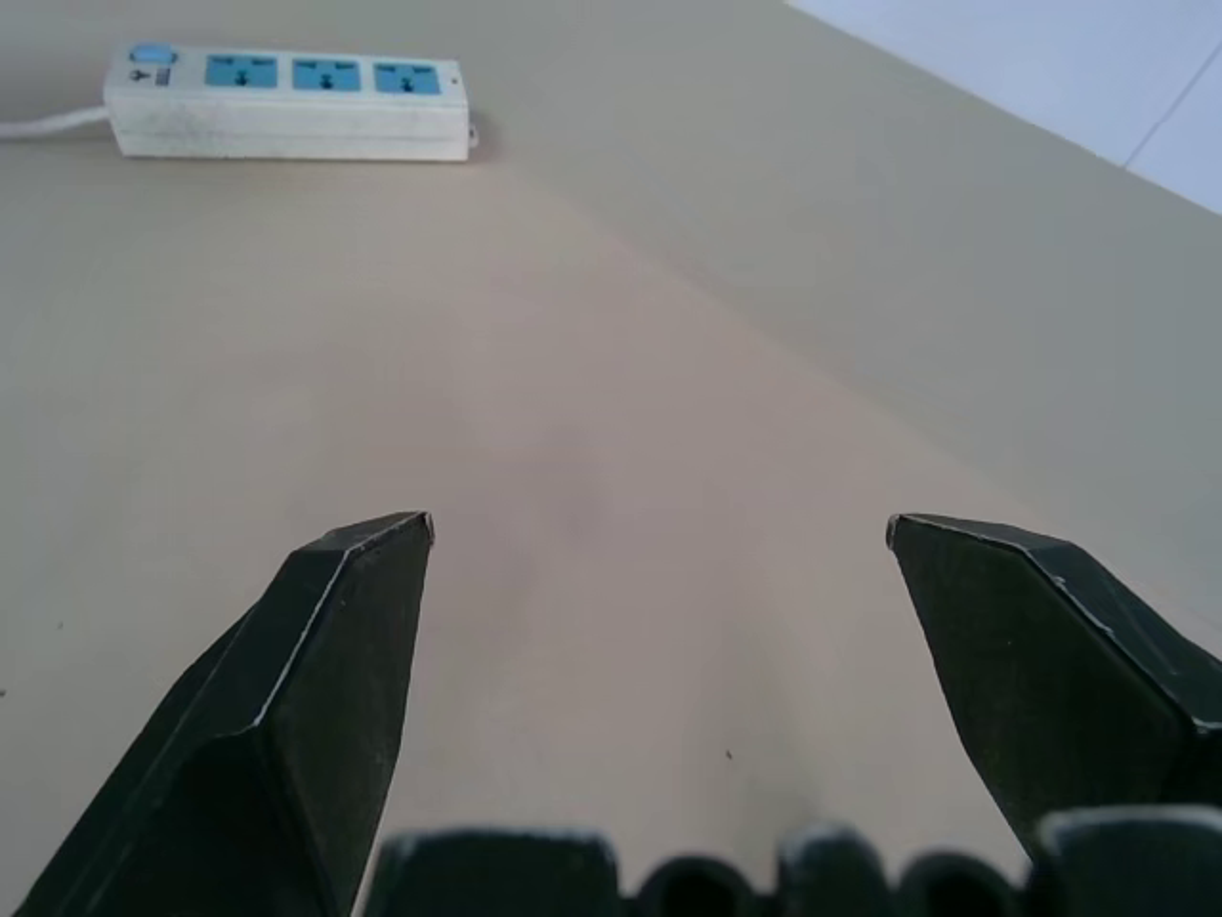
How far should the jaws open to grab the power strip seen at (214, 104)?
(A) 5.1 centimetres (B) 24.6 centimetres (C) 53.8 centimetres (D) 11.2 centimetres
(A) 5.1 centimetres
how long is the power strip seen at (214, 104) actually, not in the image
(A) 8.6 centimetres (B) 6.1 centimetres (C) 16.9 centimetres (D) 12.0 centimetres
(C) 16.9 centimetres
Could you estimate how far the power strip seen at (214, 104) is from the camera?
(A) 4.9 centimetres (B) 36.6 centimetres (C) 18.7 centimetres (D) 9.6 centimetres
(B) 36.6 centimetres
